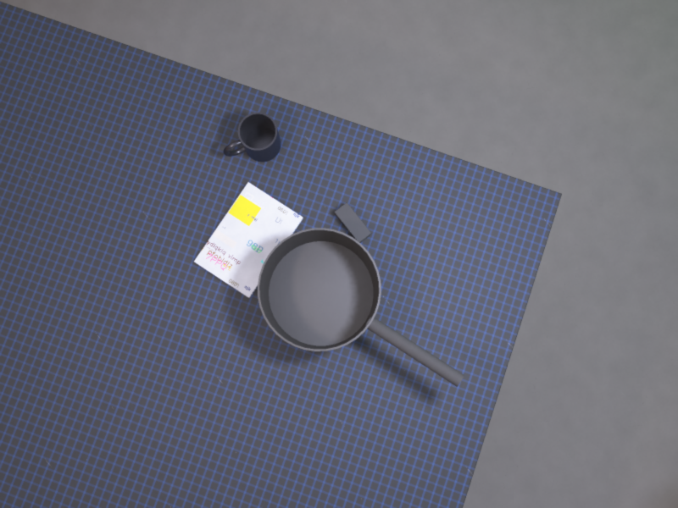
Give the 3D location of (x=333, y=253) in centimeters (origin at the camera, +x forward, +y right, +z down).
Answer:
(113.2, -1.0, -0.1)

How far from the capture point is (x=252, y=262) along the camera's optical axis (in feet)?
3.686

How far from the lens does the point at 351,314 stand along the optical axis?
111.8 cm

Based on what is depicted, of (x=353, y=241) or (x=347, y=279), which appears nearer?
(x=353, y=241)

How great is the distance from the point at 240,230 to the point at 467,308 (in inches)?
17.01

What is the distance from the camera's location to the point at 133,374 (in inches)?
43.63

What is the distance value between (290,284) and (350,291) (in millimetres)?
109

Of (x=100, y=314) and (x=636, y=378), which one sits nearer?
(x=100, y=314)

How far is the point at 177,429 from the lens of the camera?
1.097m

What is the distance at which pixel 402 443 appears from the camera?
1095 mm

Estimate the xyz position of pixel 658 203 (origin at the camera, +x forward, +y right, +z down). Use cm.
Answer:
(189.5, 96.8, -15.3)

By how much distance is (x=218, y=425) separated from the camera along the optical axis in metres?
1.098

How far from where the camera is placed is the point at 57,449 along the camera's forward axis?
43.00 inches

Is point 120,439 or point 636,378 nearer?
point 120,439

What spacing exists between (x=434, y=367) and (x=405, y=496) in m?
0.267

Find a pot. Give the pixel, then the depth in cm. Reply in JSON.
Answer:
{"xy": [330, 296], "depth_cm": 112.2}

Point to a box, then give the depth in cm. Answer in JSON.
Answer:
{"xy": [352, 223], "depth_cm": 112.0}

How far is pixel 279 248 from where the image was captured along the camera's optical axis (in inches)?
40.98

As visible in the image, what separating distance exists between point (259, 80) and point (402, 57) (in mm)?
449
